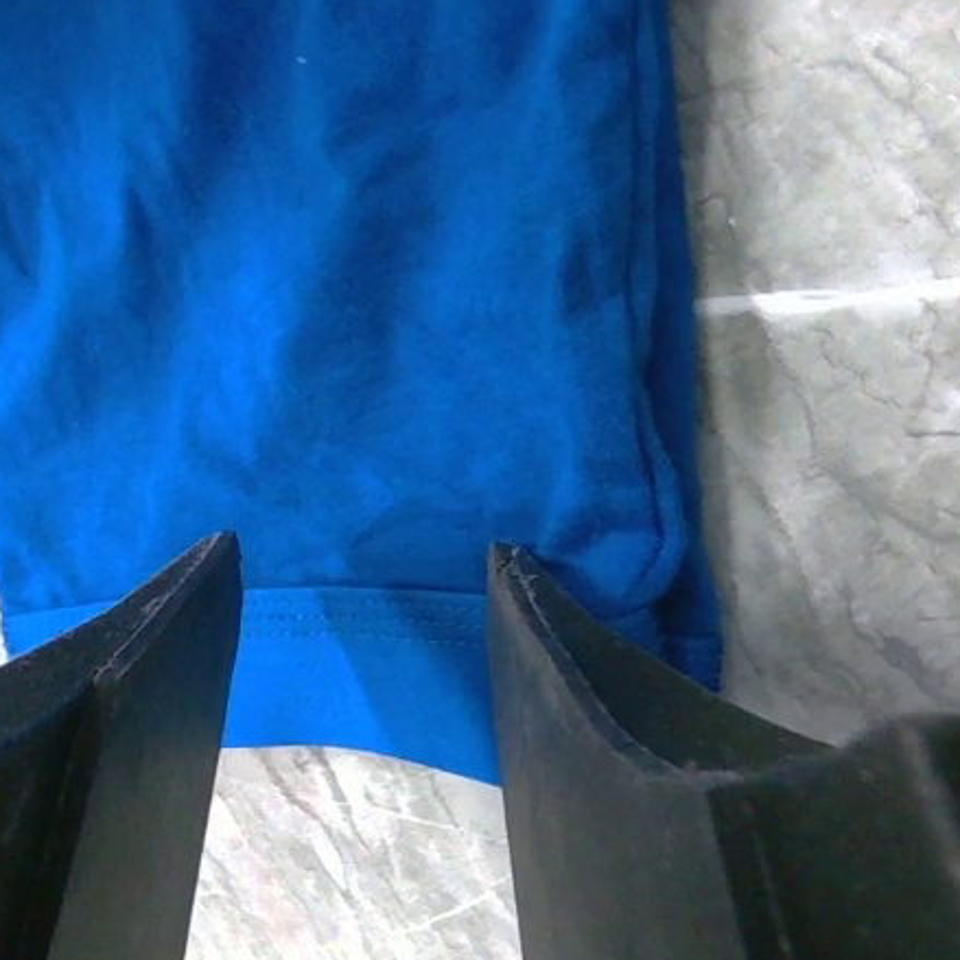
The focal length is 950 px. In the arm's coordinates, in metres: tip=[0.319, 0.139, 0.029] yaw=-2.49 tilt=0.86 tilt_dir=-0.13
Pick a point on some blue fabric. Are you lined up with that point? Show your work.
Blue fabric: at (270, 160)
Going straight down, the gripper lands at: (402, 542)
Gap right in the image ≈ -0.025 m
Gap up in the image ≈ 0.061 m
Image right, in the arm's axes = (cos(yaw), sin(yaw)) = (cos(-2.49), sin(-2.49)) = (-0.795, -0.606)
Image up, in the arm's axes = (-sin(yaw), cos(yaw)) = (0.606, -0.795)
Move = gap right * image right + gap up * image up = -0.025 * (-0.795, -0.606) + 0.061 * (0.606, -0.795) = (0.057, -0.033) m
Target = tip + move = (0.319, 0.139) + (0.057, -0.033) = (0.376, 0.106) m
Length of the move = sqrt(0.057^2 + (-0.033)^2) = 0.066 m
Lined up (within 0.02 m)? 0.066 >= 0.02, so no
